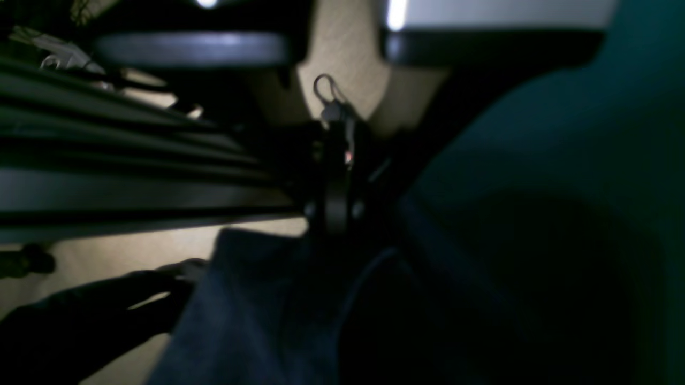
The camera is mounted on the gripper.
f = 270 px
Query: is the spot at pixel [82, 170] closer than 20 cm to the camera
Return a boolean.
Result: true
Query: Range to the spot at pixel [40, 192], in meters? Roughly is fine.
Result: The spot at pixel [40, 192] sits about 0.11 m away.
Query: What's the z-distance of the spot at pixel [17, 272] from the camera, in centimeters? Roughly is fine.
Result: It's 128 cm away.
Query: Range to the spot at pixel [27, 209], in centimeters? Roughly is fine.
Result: Maybe 11 cm.
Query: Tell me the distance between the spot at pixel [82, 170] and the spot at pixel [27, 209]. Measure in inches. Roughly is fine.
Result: approx 1 in
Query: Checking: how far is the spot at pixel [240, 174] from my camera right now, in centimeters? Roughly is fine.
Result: 19 cm from the camera.
